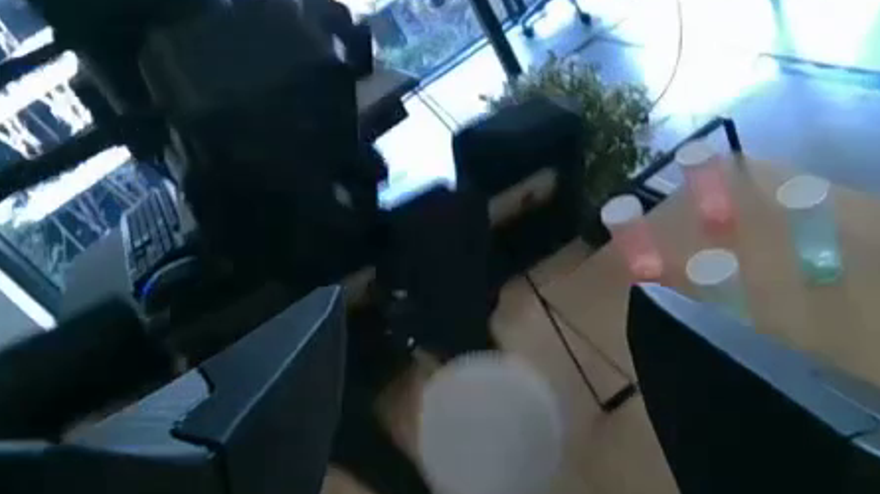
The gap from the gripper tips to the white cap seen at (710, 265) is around 27.4 cm.
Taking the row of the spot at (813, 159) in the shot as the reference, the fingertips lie below it.
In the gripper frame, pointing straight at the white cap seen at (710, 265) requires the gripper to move down.
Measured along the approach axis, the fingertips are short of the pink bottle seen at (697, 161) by 31.0 cm.
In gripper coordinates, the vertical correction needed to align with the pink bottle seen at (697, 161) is 7.0 cm down.
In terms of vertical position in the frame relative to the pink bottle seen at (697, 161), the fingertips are further down.
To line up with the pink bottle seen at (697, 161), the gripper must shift right.
